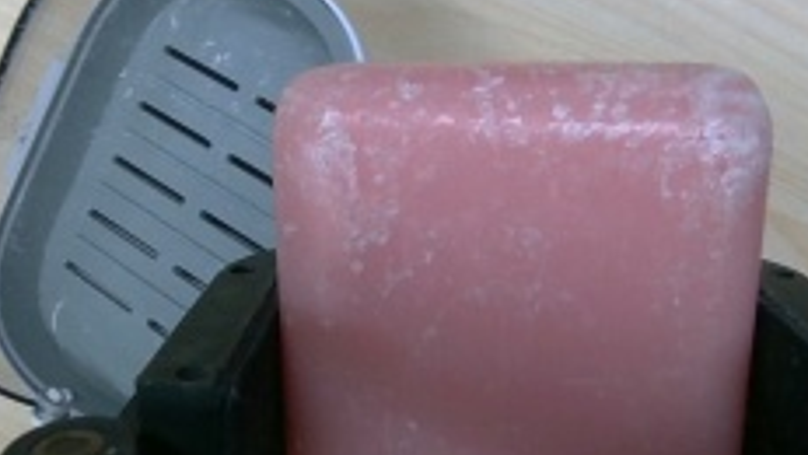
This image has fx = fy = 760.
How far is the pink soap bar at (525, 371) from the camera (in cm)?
7.8
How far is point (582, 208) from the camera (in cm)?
7.2
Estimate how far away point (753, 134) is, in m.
0.071
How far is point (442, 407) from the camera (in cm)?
7.7
